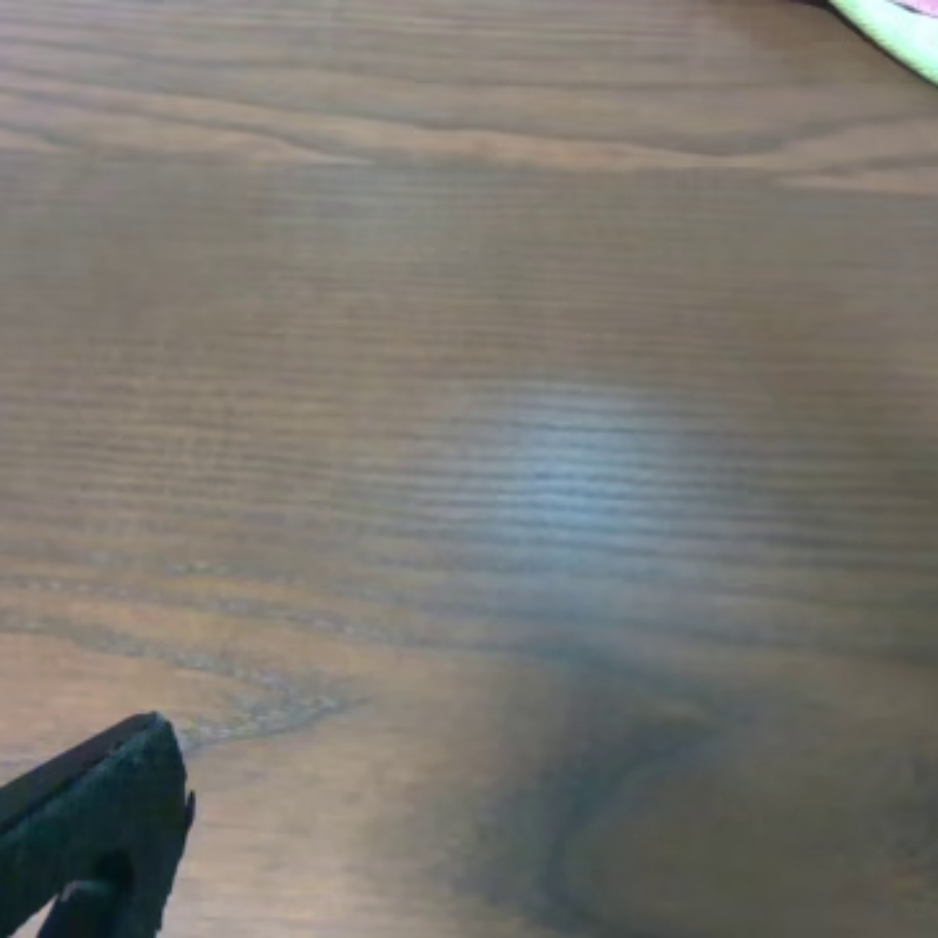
the lime-green cloth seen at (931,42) left or right of hand: right
remaining end effector advance to the lime-green cloth: 11in
required vertical fingertip shift to the lime-green cloth, wrist frame: 3in up
